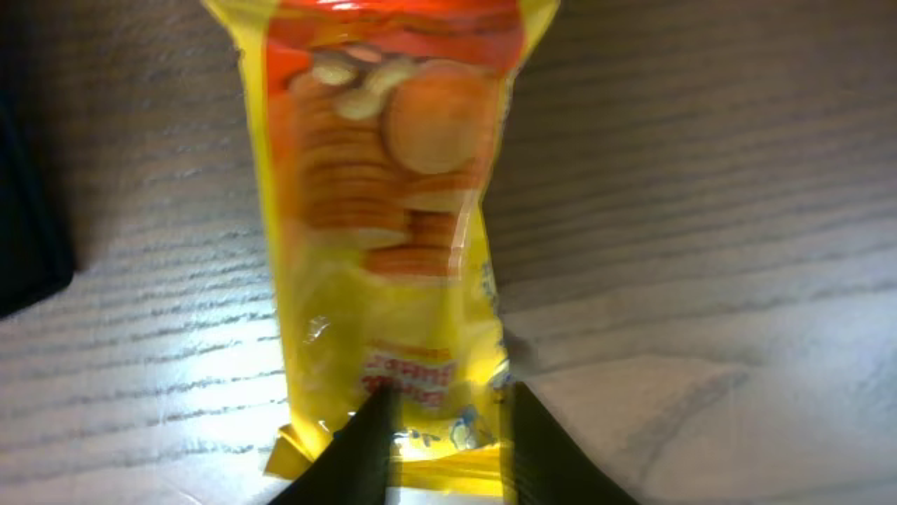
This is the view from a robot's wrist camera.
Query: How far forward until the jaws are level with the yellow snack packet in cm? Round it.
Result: 1
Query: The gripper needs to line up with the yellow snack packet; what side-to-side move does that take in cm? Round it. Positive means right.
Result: -1
